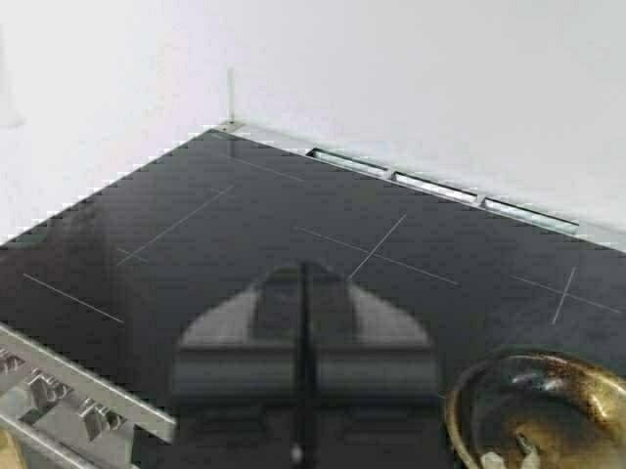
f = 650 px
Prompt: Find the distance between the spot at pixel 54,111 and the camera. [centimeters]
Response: approximately 113.7 cm

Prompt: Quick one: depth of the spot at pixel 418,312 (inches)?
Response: approximately 27.0 in

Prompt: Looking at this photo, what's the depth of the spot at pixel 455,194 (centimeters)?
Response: approximately 87.7 cm

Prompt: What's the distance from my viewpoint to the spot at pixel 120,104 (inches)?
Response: approximately 43.9 in

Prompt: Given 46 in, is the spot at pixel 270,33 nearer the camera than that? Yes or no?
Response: yes

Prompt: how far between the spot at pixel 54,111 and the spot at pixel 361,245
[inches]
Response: approximately 26.3 in

